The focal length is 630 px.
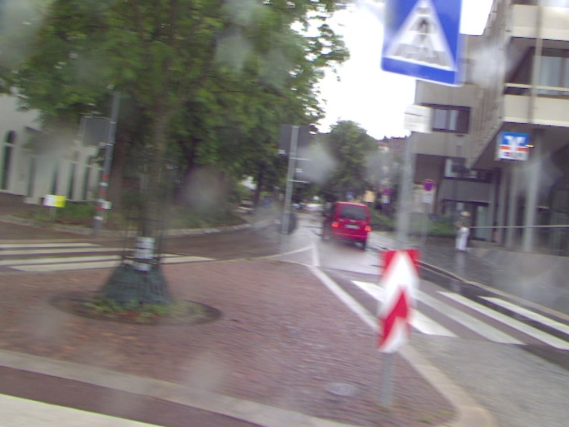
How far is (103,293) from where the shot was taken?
7.58 meters

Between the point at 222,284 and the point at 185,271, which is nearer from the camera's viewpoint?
the point at 222,284

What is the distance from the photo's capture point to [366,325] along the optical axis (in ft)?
28.1

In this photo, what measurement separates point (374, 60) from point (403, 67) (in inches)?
12.7

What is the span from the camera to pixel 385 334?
8.08 metres

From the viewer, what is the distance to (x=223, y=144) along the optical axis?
28321 mm

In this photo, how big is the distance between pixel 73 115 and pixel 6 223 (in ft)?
12.1

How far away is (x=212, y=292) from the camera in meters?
9.85

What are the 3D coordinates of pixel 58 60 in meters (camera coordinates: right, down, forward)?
(-2.53, -1.67, 7.54)

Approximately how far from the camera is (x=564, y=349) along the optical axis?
29.0 feet

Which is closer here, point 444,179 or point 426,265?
point 426,265

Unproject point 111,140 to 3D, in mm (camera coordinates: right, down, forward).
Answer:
(-4728, -1923, 18152)

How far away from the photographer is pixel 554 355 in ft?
27.2

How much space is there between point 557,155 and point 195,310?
2720cm

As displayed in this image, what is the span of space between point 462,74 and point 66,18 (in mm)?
5543

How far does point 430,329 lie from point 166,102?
4.79 m

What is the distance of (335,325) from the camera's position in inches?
333

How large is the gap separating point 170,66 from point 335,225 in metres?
19.9

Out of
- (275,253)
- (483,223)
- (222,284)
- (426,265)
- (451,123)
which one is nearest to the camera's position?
(222,284)

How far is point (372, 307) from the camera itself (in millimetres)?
10548

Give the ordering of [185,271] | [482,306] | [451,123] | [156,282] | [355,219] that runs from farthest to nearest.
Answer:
[451,123]
[355,219]
[482,306]
[185,271]
[156,282]

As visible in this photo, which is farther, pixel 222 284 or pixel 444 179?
pixel 444 179

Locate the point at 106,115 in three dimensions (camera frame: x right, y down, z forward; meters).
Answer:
(-5.79, -3.10, 21.67)
